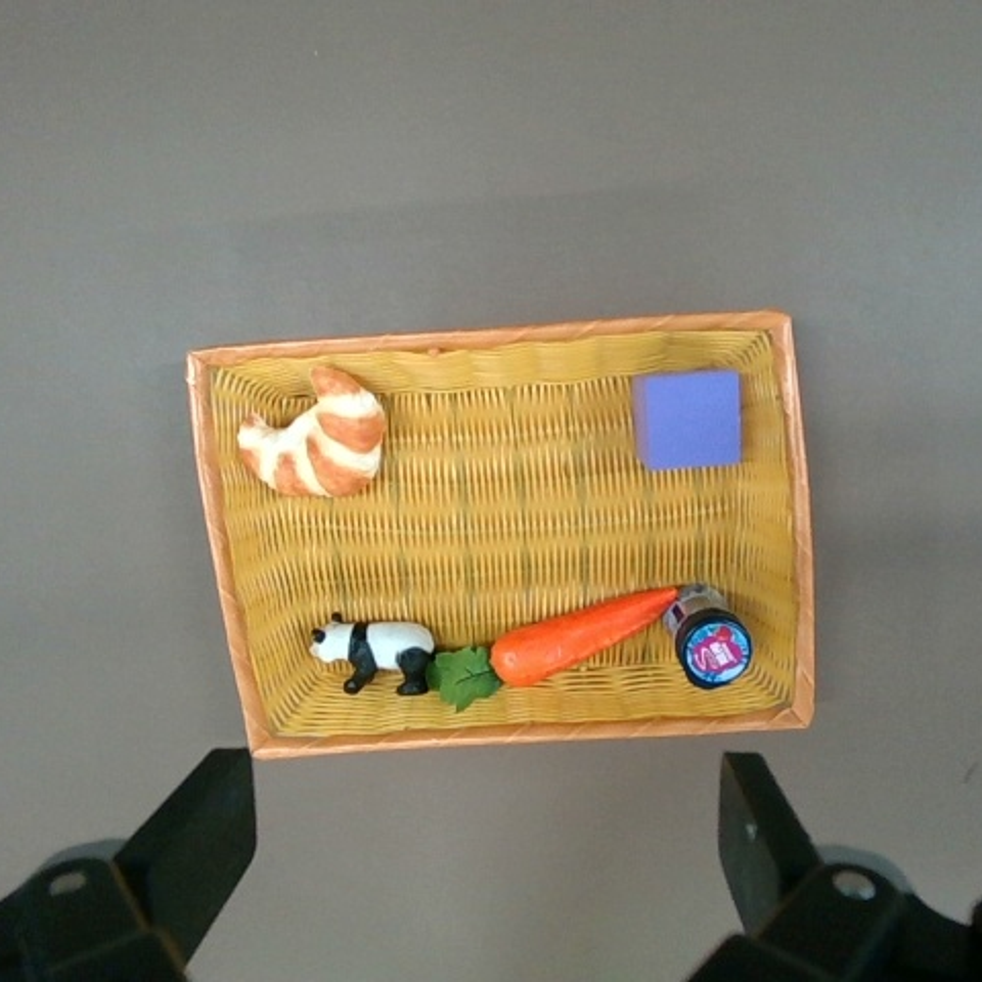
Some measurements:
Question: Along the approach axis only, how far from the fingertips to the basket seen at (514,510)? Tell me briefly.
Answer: It's 429 mm.

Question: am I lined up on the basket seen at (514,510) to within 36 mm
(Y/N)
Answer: Y

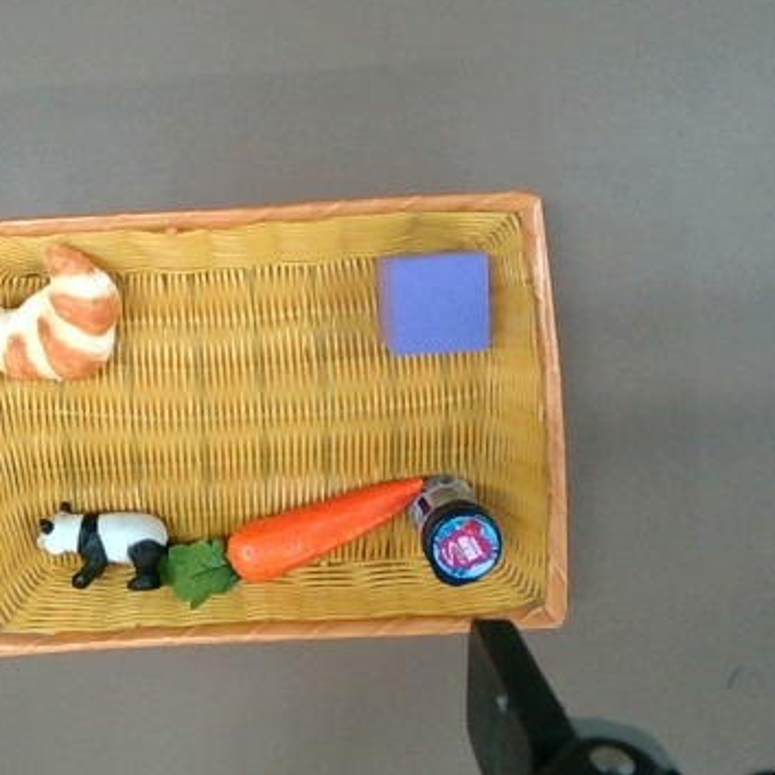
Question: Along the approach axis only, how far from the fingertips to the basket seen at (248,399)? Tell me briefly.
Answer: It's 440 mm.

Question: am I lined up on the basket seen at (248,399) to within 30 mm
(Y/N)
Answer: Y

